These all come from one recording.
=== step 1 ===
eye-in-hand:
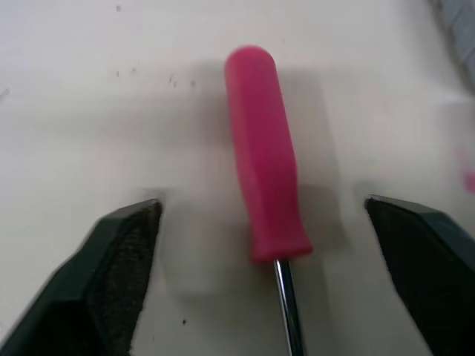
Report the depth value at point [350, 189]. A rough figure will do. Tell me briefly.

Roughly 11 centimetres.

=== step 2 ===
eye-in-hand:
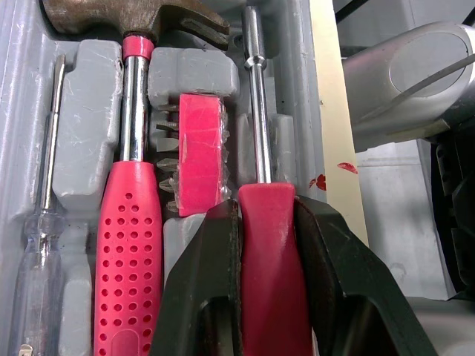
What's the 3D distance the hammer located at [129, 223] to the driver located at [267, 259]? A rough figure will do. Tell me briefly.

It's about 5 centimetres.

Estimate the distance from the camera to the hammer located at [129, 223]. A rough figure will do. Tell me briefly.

10 centimetres from the camera.

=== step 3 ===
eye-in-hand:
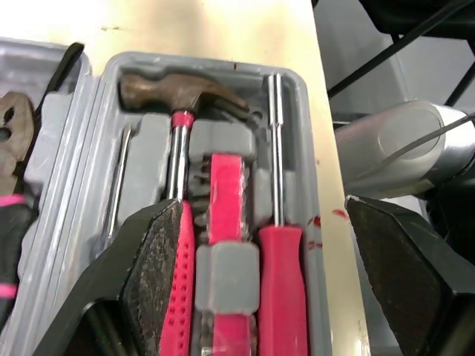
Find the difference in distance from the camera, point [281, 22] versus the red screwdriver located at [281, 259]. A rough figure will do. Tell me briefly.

8 centimetres behind.

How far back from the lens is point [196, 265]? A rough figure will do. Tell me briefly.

Roughly 13 centimetres.

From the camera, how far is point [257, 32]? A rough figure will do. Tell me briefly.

Maybe 21 centimetres.

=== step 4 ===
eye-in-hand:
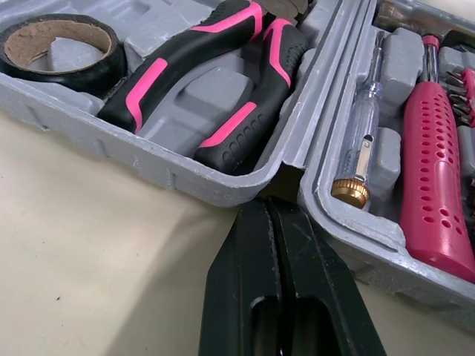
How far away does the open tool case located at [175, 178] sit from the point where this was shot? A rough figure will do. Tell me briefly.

9 centimetres or so.

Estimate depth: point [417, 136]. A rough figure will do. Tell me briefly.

Roughly 11 centimetres.

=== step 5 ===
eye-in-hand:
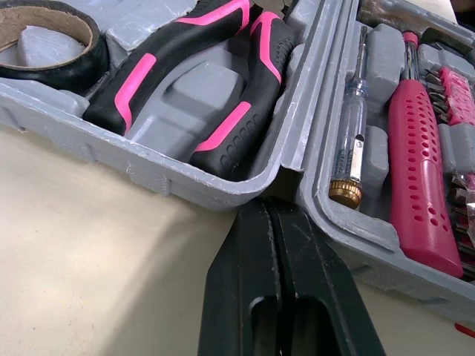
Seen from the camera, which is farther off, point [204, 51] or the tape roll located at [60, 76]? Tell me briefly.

The farther one is point [204, 51].

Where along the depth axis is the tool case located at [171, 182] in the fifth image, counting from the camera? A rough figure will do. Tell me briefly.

It's about 8 centimetres away.

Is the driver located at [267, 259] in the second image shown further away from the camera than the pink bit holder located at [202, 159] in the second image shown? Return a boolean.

false

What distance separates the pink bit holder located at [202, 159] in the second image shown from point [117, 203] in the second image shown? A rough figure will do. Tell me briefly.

3 centimetres or so.

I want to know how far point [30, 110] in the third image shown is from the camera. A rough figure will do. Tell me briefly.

15 centimetres, roughly.

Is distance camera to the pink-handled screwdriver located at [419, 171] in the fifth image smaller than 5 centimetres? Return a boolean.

false

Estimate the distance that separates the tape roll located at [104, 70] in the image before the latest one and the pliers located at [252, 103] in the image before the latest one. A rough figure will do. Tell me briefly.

Around 5 centimetres.

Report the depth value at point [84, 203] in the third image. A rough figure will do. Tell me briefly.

13 centimetres from the camera.

